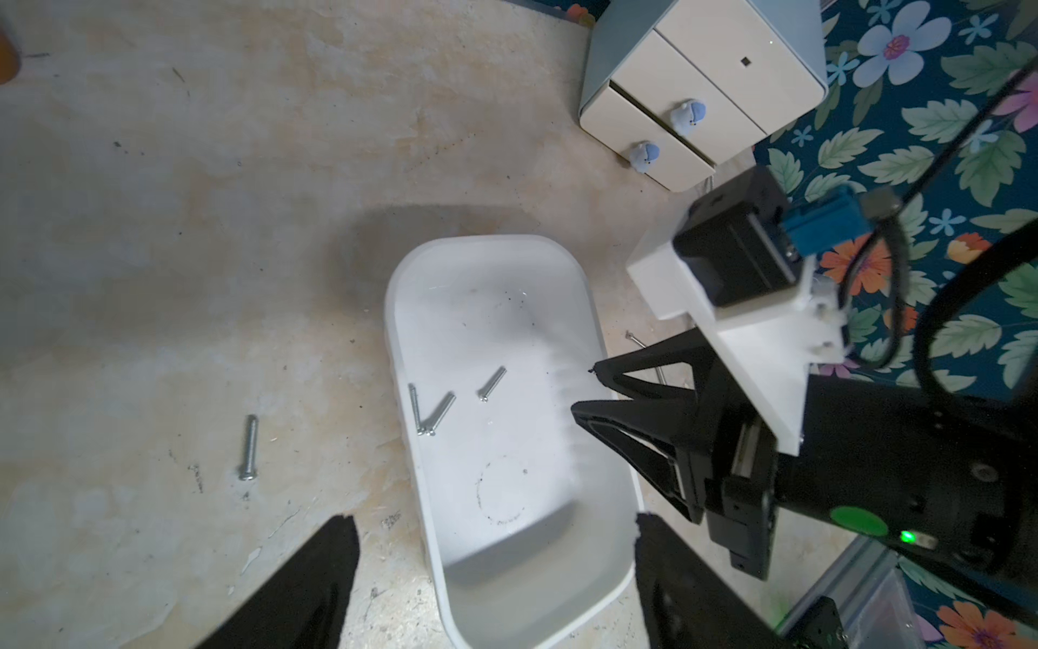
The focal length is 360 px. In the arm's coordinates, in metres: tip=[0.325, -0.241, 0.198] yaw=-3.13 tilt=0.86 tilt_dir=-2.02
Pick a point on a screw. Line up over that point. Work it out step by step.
Screw: at (246, 474)
Spot straight below the gripper: (385, 471)
Error right in the picture ~ -0.080 m
Error up in the picture ~ 0.002 m
Picture right, in the arm's axes = (cos(yaw), sin(yaw)) = (cos(-3.13), sin(-3.13)) = (-1.000, -0.012)
Picture up, in the arm's axes = (-sin(yaw), cos(yaw)) = (0.012, -1.000)
Move = error right * picture right + error up * picture up = -0.080 * (-1.000, -0.012) + 0.002 * (0.012, -1.000) = (0.080, -0.001) m
Target = tip + move = (0.325, -0.241) + (0.080, -0.001) = (0.405, -0.242) m
Length of the move = sqrt(0.080**2 + (-0.001)**2) = 0.080 m
Lined up before moving (within 0.02 m)? 0.080 >= 0.02, so no
